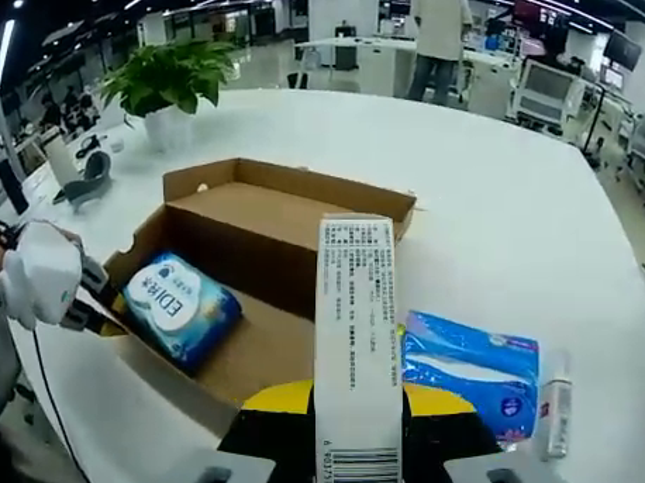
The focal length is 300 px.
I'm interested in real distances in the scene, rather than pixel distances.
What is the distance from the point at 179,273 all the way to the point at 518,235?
48.2 cm

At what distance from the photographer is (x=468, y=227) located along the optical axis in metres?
0.417

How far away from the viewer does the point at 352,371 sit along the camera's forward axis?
3.38 inches

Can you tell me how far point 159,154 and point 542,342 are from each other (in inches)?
36.50

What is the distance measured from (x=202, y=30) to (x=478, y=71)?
17.131ft

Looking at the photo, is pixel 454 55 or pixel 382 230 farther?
pixel 454 55

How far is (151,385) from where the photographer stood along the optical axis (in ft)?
0.874

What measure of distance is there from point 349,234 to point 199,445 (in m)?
0.265

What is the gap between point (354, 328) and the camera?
91mm

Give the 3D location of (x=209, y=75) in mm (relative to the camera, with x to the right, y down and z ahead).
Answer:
(-295, -420, 629)

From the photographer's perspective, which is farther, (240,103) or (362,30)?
(362,30)

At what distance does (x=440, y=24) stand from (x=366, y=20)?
3257 millimetres

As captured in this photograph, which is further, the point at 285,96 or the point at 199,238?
the point at 285,96

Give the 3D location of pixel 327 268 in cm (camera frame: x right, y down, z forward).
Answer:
(0.2, 0.9, 10.0)

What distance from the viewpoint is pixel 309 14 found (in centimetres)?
432.8

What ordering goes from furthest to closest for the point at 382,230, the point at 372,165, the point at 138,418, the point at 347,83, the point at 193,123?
the point at 347,83 → the point at 193,123 → the point at 372,165 → the point at 138,418 → the point at 382,230

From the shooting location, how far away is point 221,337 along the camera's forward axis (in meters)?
0.301

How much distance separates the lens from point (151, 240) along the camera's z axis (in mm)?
341

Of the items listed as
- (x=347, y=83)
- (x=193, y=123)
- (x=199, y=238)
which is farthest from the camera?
(x=347, y=83)

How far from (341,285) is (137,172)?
77.0 cm

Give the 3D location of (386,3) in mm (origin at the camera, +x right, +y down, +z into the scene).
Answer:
(1035, -4364, 4031)

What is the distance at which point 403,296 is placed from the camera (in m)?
0.337

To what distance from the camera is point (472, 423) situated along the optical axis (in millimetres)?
68
